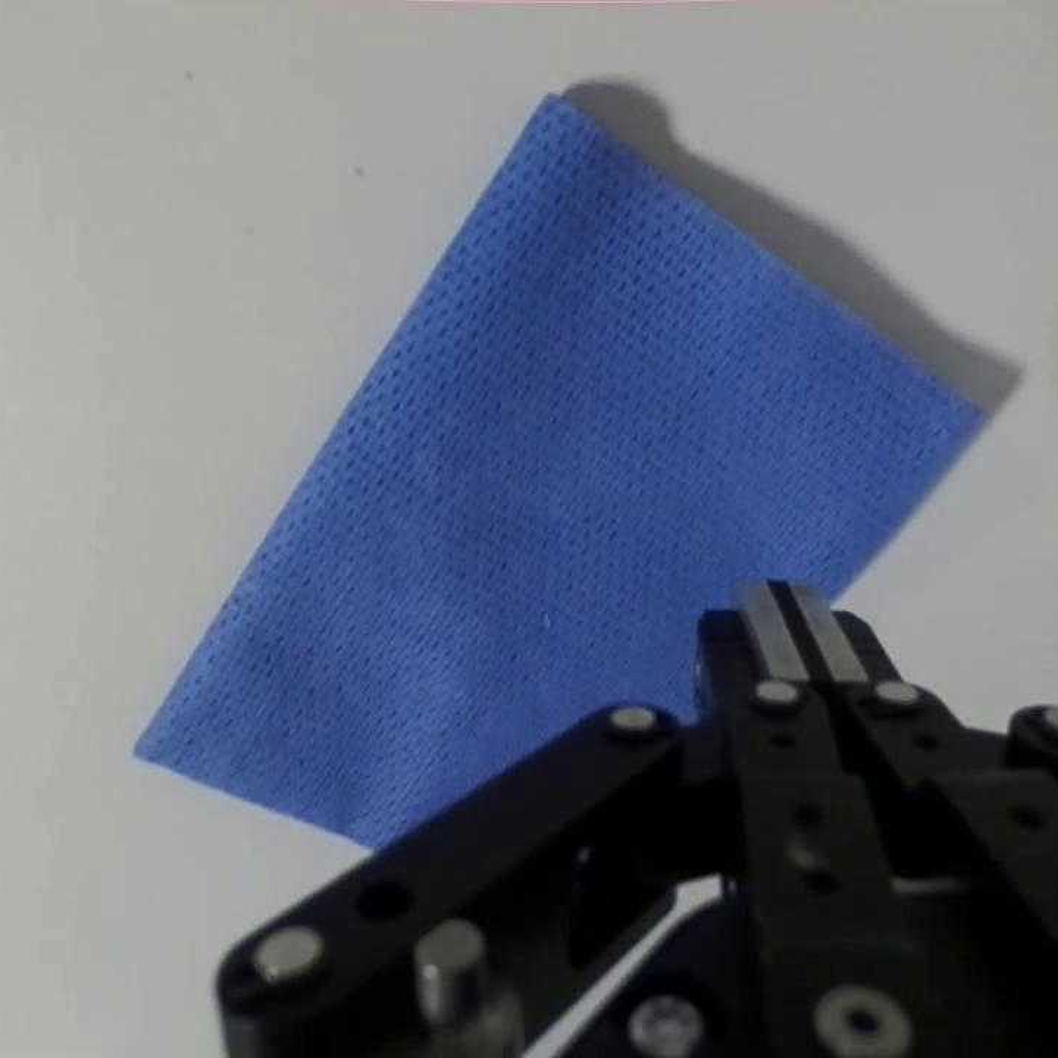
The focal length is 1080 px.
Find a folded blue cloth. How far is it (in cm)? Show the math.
Location: (537, 470)
Edges: (338, 834), (802, 213)
Span in the image = √((802 - 338)² + (834 - 213)²) = 775 px
Actual span ≈ 19.8 cm
Depth = focal length · actual span / span in the image = 1080 · 19.8 / 775 = 27.6 cm
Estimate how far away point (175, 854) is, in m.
0.29
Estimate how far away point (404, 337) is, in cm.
24.1
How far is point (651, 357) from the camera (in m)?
0.25
